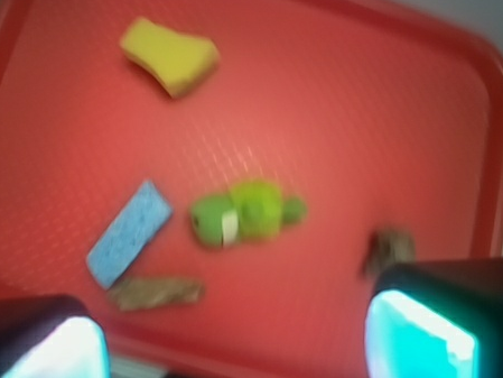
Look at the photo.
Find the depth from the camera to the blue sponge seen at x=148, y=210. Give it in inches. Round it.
9 in.

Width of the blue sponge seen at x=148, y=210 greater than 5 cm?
No.

